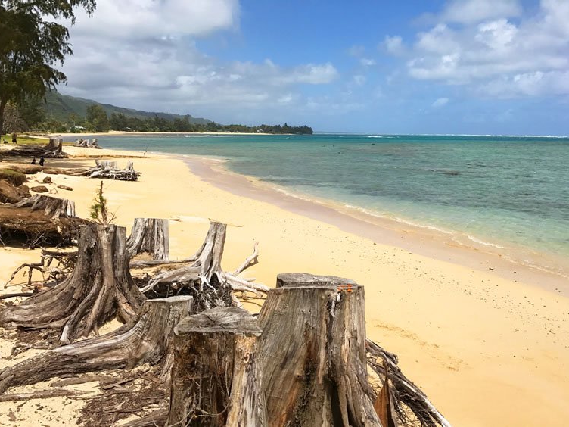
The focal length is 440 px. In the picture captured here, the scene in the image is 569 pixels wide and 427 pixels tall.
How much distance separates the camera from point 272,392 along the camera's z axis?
116 inches

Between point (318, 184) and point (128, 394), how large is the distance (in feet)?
75.5

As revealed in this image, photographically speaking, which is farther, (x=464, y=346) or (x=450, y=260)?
(x=450, y=260)

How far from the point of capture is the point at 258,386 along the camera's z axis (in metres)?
2.61

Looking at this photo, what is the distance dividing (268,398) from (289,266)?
567cm

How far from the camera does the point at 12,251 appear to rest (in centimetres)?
765

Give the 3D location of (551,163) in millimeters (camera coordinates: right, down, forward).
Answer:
(28825, -5436, 47287)

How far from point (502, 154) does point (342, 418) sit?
231ft

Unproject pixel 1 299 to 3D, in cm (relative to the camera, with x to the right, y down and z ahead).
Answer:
(-343, 104, 534)

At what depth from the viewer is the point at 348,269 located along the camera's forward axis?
28.6 feet

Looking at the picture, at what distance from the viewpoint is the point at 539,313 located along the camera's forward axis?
7.12m

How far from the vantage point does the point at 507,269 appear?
9802 millimetres

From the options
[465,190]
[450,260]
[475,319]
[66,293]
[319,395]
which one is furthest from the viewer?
[465,190]

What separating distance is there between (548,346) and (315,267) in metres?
4.13

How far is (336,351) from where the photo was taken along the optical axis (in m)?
2.97

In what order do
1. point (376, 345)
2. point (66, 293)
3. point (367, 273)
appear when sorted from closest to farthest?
point (376, 345) < point (66, 293) < point (367, 273)

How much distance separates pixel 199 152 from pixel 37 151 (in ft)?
93.0

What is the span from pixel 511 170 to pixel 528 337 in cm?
3532

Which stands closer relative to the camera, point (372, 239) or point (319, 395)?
point (319, 395)

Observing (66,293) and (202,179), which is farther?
(202,179)

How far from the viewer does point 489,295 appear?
25.7 ft

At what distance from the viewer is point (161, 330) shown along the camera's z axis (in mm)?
4151

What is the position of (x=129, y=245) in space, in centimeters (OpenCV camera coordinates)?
(-250, 52, 708)
